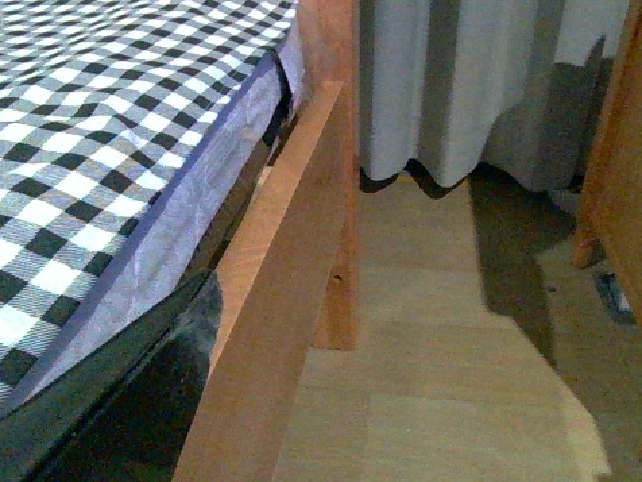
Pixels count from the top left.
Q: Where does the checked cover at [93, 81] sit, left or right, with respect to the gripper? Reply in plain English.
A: Relative to the end effector, the checked cover at [93, 81] falls on the left.
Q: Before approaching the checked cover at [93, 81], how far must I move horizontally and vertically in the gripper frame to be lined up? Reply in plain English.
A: To center the checked cover at [93, 81] on the tool axis, the gripper moves 6.2in to the left and 1.0in down.
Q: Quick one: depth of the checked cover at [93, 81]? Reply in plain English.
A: The camera depth at the checked cover at [93, 81] is 10.8in.
